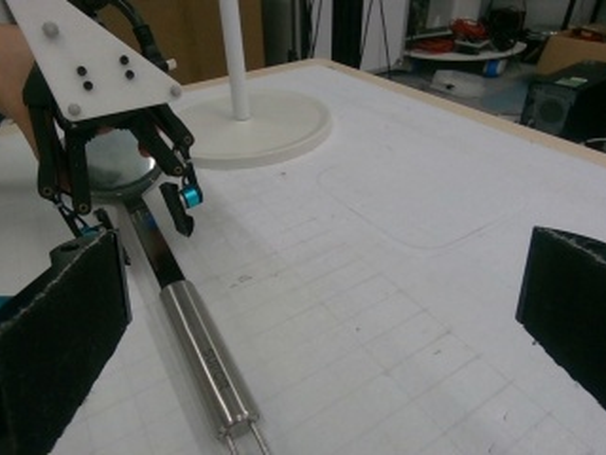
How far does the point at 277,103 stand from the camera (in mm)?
517

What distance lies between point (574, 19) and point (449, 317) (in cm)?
352.3

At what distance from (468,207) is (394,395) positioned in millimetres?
189

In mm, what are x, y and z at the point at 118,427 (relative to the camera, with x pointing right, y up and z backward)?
(-90, -97, -195)

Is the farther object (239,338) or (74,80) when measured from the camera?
(239,338)

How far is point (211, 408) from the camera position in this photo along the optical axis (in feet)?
0.636

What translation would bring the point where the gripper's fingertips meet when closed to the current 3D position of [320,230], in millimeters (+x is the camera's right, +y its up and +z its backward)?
(11, 4, -208)

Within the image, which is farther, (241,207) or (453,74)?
(453,74)

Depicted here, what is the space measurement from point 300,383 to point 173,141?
17.5cm

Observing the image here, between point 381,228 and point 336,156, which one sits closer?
point 381,228

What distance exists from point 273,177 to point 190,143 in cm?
12.3

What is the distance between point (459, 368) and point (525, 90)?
275.9cm

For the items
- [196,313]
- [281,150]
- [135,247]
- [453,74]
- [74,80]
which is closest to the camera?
[74,80]

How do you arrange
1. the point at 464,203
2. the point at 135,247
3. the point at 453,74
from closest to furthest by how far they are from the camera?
the point at 135,247, the point at 464,203, the point at 453,74

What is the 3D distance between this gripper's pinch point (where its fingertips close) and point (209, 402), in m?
0.124

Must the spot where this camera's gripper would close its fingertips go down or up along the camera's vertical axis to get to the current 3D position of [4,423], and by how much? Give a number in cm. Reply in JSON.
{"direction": "down", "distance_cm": 1.9}

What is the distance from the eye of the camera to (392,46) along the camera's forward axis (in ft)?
8.156

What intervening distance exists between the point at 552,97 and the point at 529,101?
0.268 feet

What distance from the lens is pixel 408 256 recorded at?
0.294 metres

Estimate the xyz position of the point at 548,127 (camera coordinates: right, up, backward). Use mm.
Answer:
(875, 357, -1520)

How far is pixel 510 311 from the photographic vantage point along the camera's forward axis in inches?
9.93

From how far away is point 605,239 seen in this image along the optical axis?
30.5cm

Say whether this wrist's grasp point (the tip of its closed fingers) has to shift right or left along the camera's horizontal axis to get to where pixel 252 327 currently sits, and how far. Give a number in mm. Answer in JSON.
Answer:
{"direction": "left", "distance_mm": 32}

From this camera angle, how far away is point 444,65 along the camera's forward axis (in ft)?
9.212

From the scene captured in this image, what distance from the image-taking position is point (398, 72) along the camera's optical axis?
9.220 feet

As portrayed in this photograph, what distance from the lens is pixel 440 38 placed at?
9.050ft

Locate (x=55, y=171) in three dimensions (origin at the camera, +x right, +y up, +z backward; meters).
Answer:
(-0.148, 0.033, -0.236)
